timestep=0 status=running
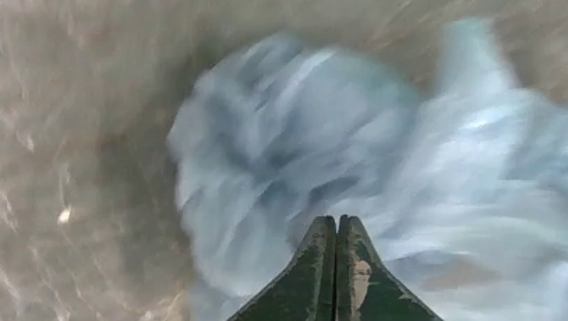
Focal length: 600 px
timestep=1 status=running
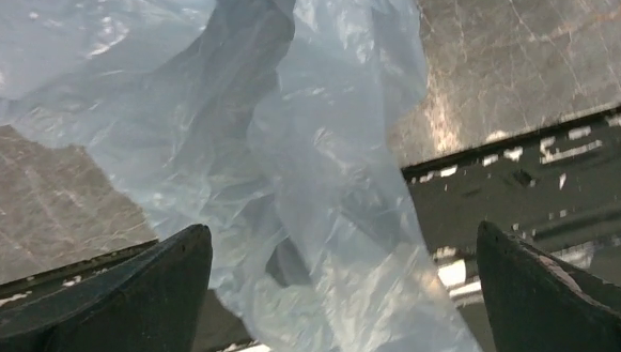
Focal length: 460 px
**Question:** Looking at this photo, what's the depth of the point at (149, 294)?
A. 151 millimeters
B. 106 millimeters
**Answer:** B

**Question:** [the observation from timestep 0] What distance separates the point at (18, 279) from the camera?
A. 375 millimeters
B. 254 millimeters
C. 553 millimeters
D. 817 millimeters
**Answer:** B

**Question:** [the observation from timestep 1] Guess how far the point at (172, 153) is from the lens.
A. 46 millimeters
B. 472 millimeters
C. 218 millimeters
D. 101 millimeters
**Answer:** C

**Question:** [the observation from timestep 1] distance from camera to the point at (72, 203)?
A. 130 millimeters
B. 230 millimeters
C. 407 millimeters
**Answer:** B

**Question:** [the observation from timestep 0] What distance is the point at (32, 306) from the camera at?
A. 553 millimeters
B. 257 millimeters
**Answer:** B

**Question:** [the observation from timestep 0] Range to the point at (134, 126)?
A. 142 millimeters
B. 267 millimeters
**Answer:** B

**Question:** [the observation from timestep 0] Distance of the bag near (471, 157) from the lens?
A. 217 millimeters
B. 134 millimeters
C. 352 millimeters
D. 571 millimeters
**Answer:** A

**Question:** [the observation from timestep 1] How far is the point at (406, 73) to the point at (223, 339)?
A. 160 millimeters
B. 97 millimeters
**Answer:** A

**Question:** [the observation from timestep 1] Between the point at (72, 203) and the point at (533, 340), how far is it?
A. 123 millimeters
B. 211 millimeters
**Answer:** B

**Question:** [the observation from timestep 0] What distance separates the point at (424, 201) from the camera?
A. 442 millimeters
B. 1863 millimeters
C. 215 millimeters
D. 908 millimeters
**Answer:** C

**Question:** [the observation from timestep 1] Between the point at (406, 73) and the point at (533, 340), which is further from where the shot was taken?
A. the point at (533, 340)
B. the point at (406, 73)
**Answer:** B

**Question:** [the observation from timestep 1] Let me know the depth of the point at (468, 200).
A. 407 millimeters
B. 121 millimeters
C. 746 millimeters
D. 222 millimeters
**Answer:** D

